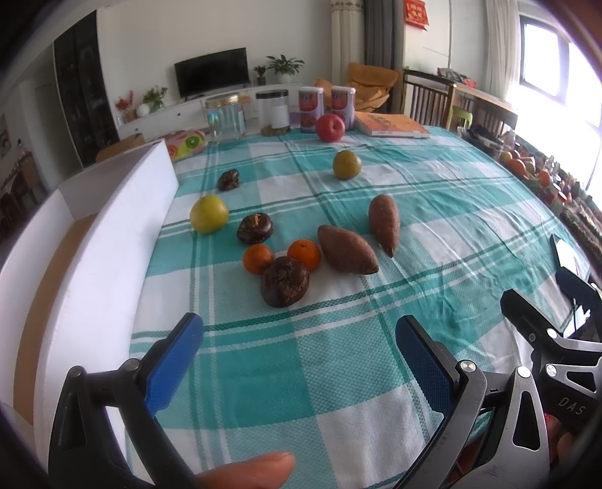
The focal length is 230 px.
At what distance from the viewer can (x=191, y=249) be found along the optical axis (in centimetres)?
27.7

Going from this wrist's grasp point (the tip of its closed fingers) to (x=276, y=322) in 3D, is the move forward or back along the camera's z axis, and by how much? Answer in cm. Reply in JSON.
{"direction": "forward", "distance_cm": 7.9}

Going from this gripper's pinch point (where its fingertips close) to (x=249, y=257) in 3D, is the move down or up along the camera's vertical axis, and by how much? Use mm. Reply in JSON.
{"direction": "up", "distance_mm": 26}

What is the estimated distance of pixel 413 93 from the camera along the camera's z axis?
178.7 cm

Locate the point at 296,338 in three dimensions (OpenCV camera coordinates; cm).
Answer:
(-0.1, 7.9, 19.5)

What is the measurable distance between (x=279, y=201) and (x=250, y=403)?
26.8 centimetres

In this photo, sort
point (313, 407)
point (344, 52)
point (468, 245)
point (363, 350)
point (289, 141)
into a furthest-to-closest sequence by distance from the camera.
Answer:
point (344, 52) > point (289, 141) > point (468, 245) > point (363, 350) > point (313, 407)

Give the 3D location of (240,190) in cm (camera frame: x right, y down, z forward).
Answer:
(-9.4, -9.6, 36.8)

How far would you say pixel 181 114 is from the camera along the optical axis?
219.4 cm

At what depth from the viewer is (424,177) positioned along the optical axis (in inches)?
15.31

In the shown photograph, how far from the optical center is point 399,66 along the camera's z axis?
1713 mm

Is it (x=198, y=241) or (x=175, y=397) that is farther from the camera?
(x=198, y=241)

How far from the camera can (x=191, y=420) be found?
14.0 centimetres

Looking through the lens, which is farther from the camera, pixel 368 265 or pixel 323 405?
pixel 368 265

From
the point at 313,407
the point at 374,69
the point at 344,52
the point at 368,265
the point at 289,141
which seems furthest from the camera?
the point at 344,52

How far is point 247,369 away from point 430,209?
33.4 centimetres

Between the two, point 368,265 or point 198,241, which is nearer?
point 368,265

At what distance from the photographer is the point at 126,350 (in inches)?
6.89

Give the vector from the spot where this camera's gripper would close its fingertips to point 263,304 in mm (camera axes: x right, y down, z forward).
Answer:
(-33, 20, 93)

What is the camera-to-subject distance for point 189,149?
0.483 metres

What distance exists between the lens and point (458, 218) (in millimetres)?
305

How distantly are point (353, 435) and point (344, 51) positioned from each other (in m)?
3.112

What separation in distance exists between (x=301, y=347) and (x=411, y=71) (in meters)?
2.635

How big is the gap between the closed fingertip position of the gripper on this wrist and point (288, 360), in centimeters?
7.8

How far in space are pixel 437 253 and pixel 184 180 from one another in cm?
45.2

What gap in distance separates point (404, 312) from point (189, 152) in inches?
21.61

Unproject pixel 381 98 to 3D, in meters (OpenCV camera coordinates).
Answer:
(0.689, -1.248, 1.541)
